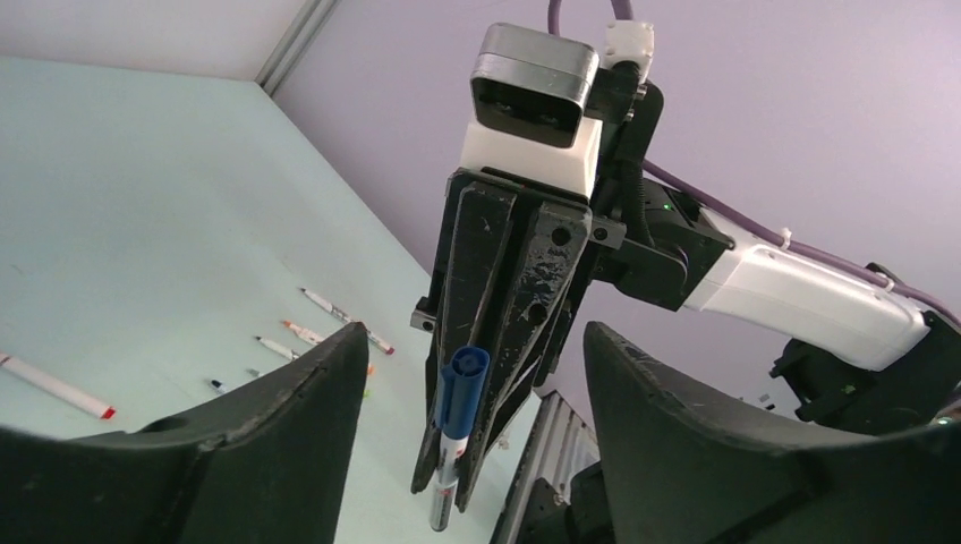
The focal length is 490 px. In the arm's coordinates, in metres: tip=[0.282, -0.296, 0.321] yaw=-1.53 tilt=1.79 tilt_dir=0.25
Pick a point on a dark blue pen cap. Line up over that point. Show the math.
Dark blue pen cap: pixel (465, 373)
Spot straight below the gripper: (459, 345)
Error right in the picture ~ 0.005 m
Error up in the picture ~ -0.007 m
Picture right, in the arm's axes = (cos(yaw), sin(yaw)) = (cos(-1.53), sin(-1.53)) = (0.041, -0.999)
Picture up, in the arm's axes = (-sin(yaw), cos(yaw)) = (0.999, 0.041)
Move = error right * picture right + error up * picture up = 0.005 * (0.041, -0.999) + (-0.007) * (0.999, 0.041) = (-0.007, -0.005) m
New position = tip + move = (0.282, -0.296) + (-0.007, -0.005) = (0.275, -0.301) m
Distance to move = sqrt((-0.007)**2 + (-0.005)**2) = 0.009 m
Lined up already (within 0.02 m)? 0.009 < 0.02, so yes
